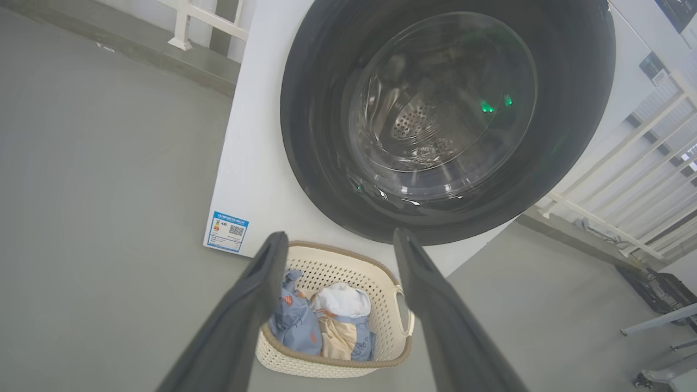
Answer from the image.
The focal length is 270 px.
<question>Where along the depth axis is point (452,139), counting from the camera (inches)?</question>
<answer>19.7 inches</answer>
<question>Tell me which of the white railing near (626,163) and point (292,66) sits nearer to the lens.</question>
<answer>point (292,66)</answer>
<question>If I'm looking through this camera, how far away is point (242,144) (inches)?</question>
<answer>16.7 inches</answer>
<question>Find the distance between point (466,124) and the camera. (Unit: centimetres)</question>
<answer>47.9 centimetres</answer>
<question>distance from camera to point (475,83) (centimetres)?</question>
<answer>42.7 centimetres</answer>
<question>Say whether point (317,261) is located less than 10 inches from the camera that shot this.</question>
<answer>no</answer>
